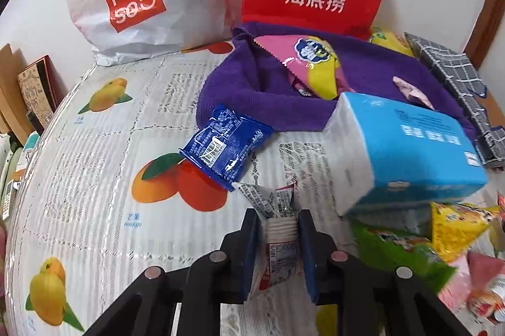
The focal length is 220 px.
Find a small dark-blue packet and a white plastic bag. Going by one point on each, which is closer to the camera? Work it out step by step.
Small dark-blue packet: pixel (219, 149), depth ≈ 16.2 cm
White plastic bag: pixel (147, 10), depth ≈ 19.9 cm
Compare the depths: 16.2 < 19.9
Closer to the camera: small dark-blue packet
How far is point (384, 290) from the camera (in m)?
0.063
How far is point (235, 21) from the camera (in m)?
0.316
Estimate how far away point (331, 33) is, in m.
0.308
